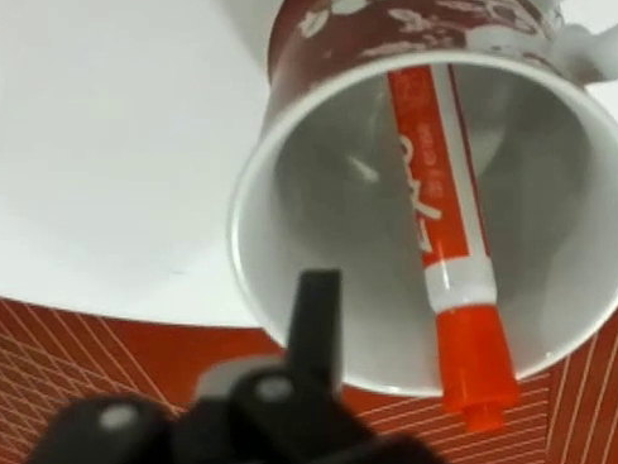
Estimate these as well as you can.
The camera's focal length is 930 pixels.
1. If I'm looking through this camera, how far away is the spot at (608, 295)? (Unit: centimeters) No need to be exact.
The depth is 21cm.
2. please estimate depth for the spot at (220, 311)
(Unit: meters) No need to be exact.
Looks like 0.34m.
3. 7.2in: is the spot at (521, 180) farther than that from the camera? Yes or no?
Yes
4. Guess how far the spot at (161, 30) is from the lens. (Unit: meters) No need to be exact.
It's roughly 0.28m from the lens.
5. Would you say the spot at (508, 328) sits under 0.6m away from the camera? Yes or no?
Yes
